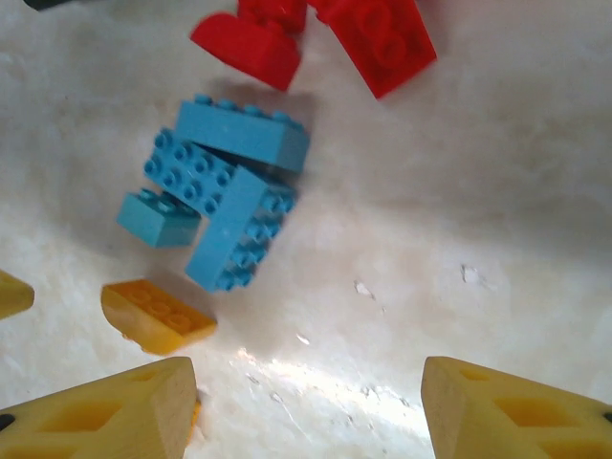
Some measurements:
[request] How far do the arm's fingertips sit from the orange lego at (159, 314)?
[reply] 0.144 metres in a straight line.
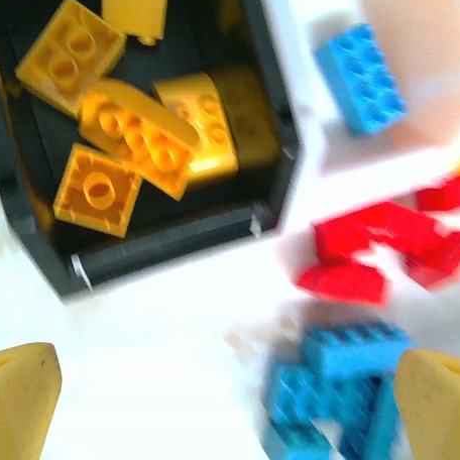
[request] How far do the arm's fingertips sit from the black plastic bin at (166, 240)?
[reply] 0.107 metres in a straight line.
